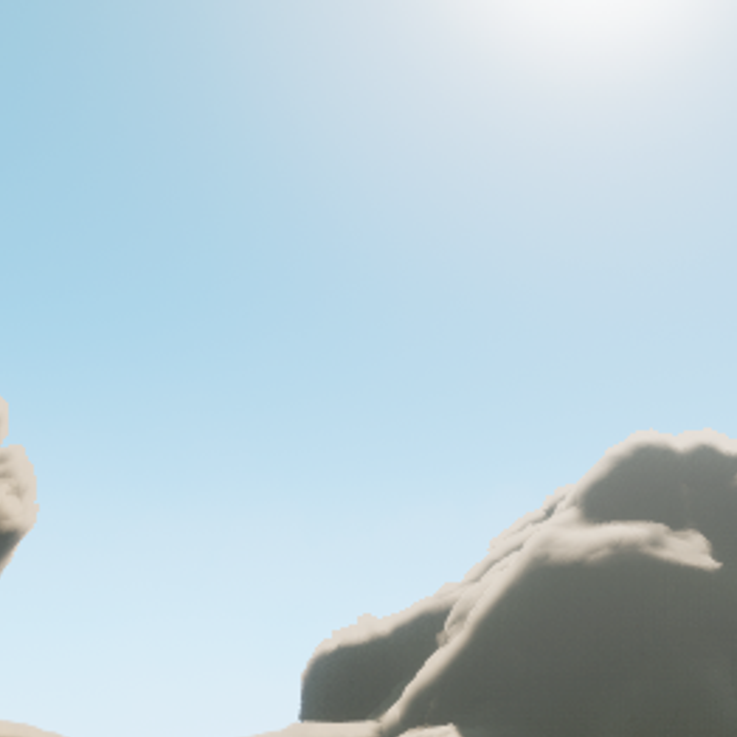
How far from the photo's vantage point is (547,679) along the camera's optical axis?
226ft

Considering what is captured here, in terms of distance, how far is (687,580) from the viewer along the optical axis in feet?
231

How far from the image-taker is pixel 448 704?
228 ft

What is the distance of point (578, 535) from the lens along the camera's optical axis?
7549cm

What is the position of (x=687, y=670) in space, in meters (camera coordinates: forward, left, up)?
(63.70, -20.69, -20.72)

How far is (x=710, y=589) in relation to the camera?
70400 mm

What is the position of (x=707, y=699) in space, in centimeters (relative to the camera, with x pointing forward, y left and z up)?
(6173, -2131, -2189)

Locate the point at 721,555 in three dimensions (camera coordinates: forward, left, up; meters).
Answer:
(73.82, -25.90, -14.84)

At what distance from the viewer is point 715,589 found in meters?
70.6

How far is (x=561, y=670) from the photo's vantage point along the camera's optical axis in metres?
68.9

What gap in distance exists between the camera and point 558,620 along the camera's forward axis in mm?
69870

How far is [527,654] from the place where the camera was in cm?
7071
